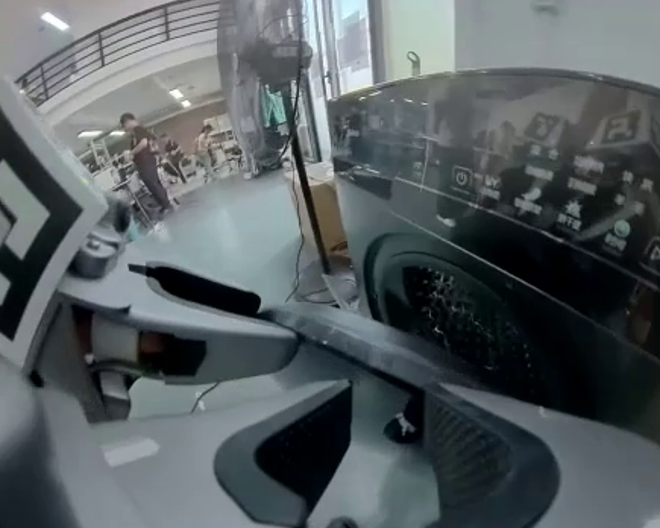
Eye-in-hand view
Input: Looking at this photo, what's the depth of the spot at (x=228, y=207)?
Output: 286 cm
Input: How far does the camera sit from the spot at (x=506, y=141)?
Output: 11 cm
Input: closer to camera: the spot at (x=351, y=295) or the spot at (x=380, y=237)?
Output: the spot at (x=380, y=237)
